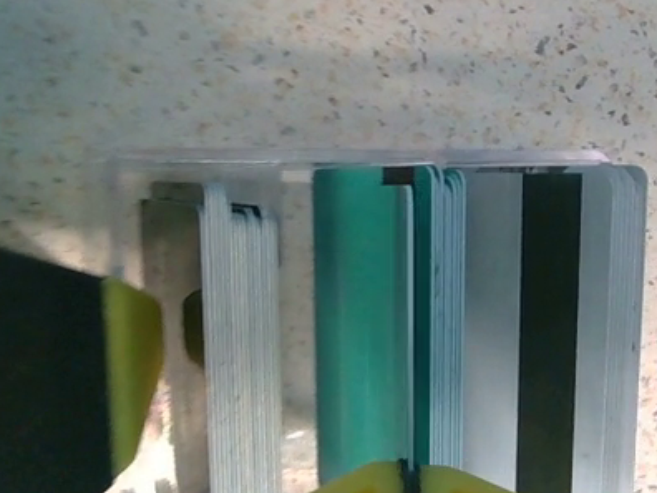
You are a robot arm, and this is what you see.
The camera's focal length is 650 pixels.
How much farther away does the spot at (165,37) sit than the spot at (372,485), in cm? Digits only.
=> 9.6
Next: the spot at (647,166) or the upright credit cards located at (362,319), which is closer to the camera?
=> upright credit cards located at (362,319)
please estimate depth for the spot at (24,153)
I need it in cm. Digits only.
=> 17.9
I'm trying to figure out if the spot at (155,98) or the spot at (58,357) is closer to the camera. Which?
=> spot at (58,357)
